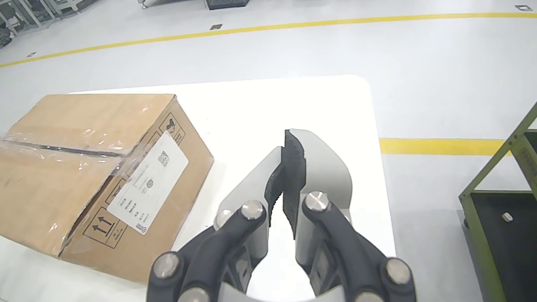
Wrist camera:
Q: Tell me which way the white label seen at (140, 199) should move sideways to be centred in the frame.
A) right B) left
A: A
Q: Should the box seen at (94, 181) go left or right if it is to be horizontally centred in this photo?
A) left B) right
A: B
